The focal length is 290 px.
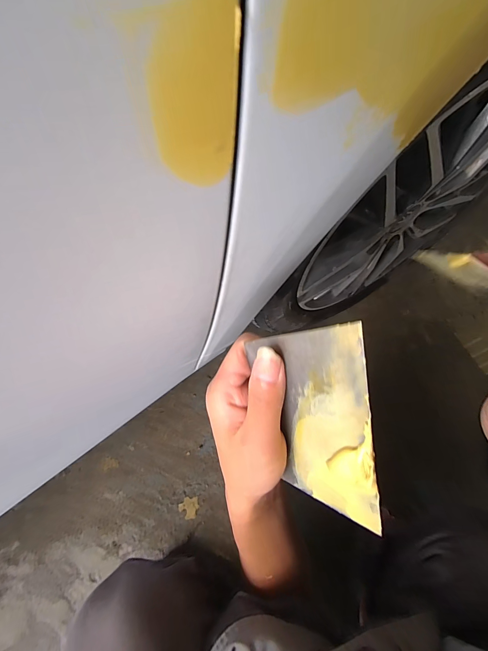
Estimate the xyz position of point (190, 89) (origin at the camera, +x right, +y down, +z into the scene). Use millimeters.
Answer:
(-15, -67, 82)

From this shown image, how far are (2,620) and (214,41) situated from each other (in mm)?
921

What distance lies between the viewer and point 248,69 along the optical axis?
8.8cm

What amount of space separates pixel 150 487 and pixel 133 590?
0.435 metres

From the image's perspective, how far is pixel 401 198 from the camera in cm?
47.4

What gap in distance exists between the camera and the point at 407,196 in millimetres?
472

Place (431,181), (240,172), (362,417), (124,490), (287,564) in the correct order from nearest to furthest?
(240,172)
(362,417)
(287,564)
(431,181)
(124,490)

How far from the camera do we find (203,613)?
24.7 centimetres

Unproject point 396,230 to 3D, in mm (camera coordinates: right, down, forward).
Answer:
(287, -179, 547)

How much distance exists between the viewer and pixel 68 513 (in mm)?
610

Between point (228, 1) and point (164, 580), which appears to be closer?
point (228, 1)

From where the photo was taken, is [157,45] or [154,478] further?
[154,478]

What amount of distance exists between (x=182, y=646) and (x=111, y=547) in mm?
472

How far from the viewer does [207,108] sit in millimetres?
89

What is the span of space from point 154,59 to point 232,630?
349mm

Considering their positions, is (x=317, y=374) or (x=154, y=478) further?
(x=154, y=478)

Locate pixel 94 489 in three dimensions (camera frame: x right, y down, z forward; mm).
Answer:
(-320, 351, 624)

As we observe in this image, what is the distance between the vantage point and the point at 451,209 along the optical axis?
0.655m

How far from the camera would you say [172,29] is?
2.74 inches

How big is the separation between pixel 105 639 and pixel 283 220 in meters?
0.321

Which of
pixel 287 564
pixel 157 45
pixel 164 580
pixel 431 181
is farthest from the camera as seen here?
pixel 431 181

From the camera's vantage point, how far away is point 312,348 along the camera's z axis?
144mm
